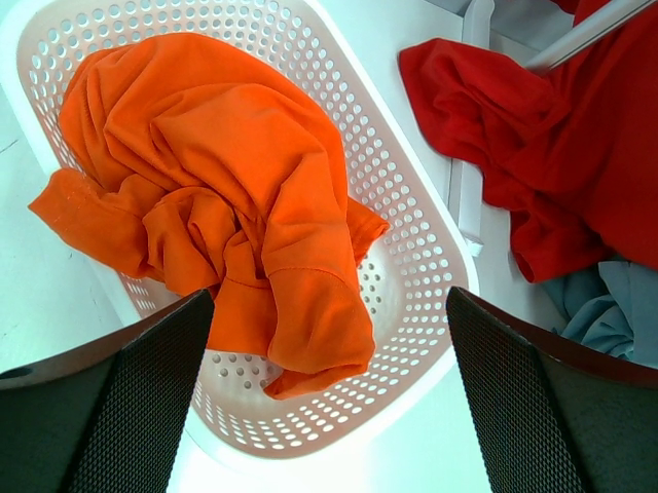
Using depth, how far is the white basket at 411,278 from pixel 78,151? Report lengths in meters. Round it.
0.28 metres.
how much further is pixel 510,223 than the white basket at 411,278 from the cam
Report lengths in meters. Round it.
0.11 metres.
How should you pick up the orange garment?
Pinch a raised fold and lift slowly.
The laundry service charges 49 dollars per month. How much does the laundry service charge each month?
The laundry service charges 49 dollars per month.
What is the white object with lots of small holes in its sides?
It is a plastic laundry-style basket.
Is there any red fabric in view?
Yes, there is.
